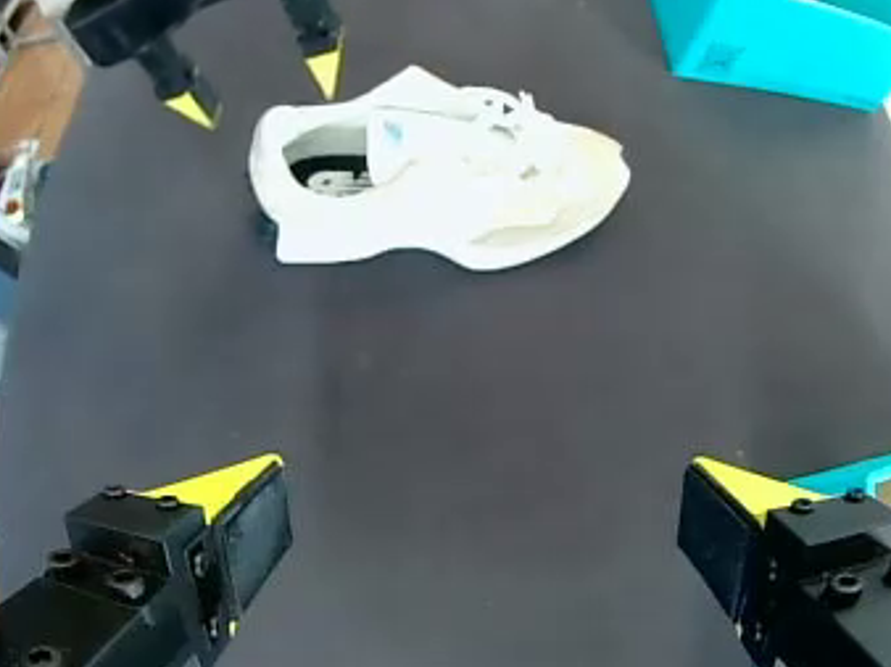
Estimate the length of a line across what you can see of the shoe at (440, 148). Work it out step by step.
True size ≈ 12.7 cm
Edge pixels: (437, 253), (442, 79)
Size in the image = √((442 − 437)² + (253 − 79)²) = 174 px
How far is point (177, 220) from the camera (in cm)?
42.4
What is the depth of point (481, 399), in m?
0.397
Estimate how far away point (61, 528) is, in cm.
31.3
